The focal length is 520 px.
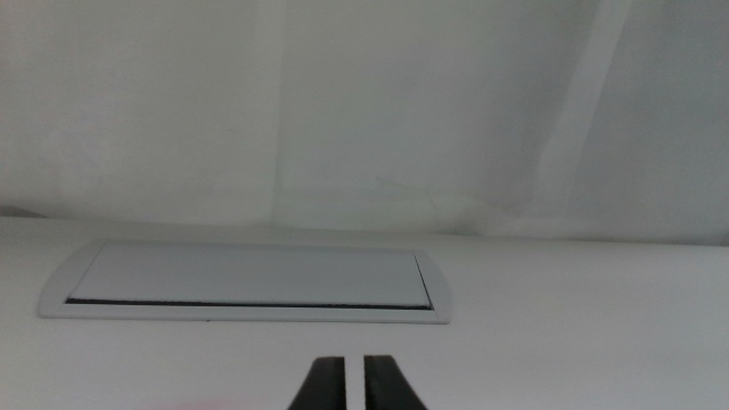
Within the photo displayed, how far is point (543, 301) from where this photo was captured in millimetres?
469

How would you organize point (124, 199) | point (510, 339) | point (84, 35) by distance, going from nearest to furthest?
point (510, 339) < point (84, 35) < point (124, 199)

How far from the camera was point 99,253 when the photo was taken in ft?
1.54

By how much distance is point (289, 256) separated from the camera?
49.4cm

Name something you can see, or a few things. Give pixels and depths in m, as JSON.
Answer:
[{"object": "grey-rimmed panel", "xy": [246, 279], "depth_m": 0.453}]

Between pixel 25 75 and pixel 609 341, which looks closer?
pixel 609 341

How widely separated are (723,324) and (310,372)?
19.58 inches

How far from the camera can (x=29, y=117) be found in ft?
1.60

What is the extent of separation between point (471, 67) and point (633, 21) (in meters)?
0.16

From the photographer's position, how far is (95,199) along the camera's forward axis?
53.1cm

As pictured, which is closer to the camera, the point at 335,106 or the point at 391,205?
the point at 335,106

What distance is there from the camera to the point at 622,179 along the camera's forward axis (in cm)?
58.0

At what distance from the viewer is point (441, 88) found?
0.50 m

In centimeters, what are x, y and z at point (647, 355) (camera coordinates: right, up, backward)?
(22.6, -11.9, -41.2)

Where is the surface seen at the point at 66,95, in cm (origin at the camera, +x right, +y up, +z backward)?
(-27.3, 10.2, -47.8)

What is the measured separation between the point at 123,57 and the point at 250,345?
283 mm

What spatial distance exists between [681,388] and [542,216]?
23.9cm

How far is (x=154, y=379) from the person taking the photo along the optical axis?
1.115 ft
